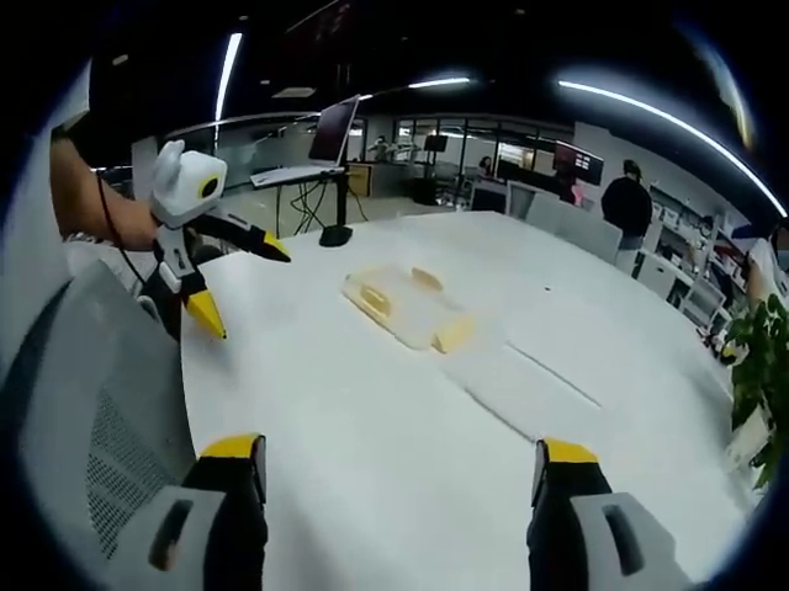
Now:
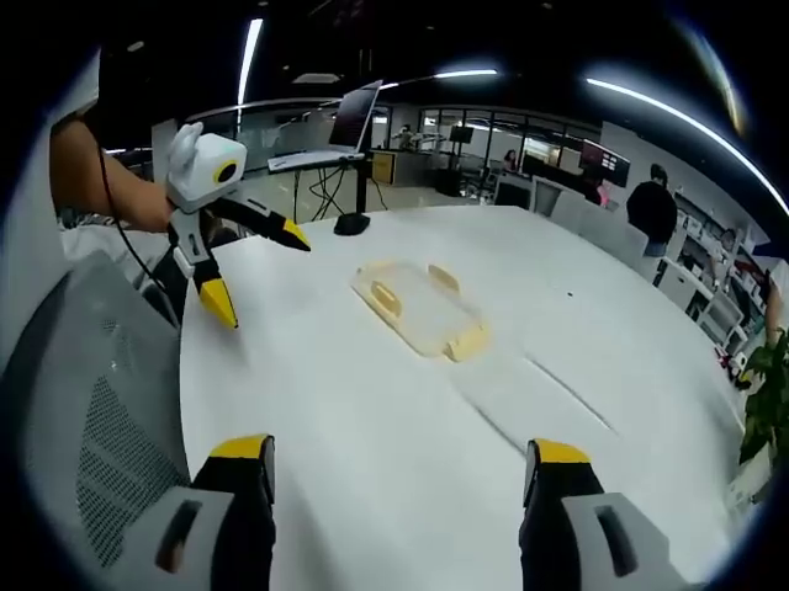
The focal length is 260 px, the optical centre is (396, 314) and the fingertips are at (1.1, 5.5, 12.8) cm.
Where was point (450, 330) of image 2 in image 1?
[438, 326]
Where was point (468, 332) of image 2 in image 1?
[453, 326]
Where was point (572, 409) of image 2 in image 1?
[558, 389]
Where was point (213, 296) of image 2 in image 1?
[201, 307]
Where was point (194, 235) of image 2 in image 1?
[179, 250]
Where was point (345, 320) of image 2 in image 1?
[338, 322]
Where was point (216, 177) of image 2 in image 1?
[200, 193]
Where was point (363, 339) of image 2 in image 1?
[356, 338]
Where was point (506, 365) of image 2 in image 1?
[491, 353]
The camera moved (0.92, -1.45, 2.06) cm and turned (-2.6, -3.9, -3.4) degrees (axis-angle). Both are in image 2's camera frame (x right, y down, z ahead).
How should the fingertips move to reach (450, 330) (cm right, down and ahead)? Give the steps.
In image 1: (438, 326)
Lens distortion: small
With the camera's turn undone = (438, 326) rotated by (2.6, 3.9, 3.4) degrees = (456, 317)
Disparity in y = 317 − 330 = -13 px
Pixels from centre = 317 − 314 = 3 px
Depth = (focal length × move down − pixels from centre × move ahead) / disparity = (260 × (-1.45) − 3 × 2.06) / (-13) = (-377 − 6.18) / (-13) = -383.18 / (-13) = 29.5 cm
Right of the camera = (x − centre x) × depth / focal length = (450 − 396) × 29.5 / 260 = 6.1 cm
Down from the camera = (y − centre y) × depth / focal length = (330 − 314) × 29.5 / 260 = 1.8 cm
Offset = (right, down, depth) − fingertips = (6.1, 1.8, 29.5) − (1.1, 5.5, 12.8) = (5.0, -3.7, 16.7) cm
Would closing now pinch that exact spot? no
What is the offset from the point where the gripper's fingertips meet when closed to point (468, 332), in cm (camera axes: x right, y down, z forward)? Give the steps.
In image 1: (453, 326)
Lens distortion: small
With the camera's turn undone = (453, 326) rotated by (2.6, 3.9, 3.4) degrees = (471, 318)
Disparity in y = 318 − 332 = -14 px
Pixels from centre = 318 − 314 = 4 px
Depth = (focal length × move down − pixels from centre × move ahead) / disparity = (260 × (-1.45) − 4 × 2.06) / (-14) = (-377 − 8.24) / (-14) = -385.24 / (-14) = 27.5 cm
Right of the camera ≈ 7.8 cm
Down from the camera ≈ 1.9 cm
Offset = (right, down, depth) − fingertips = (7.8, 1.9, 27.5) − (1.1, 5.5, 12.8) = (6.7, -3.6, 14.7) cm
Would closing now pinch that exact spot? no
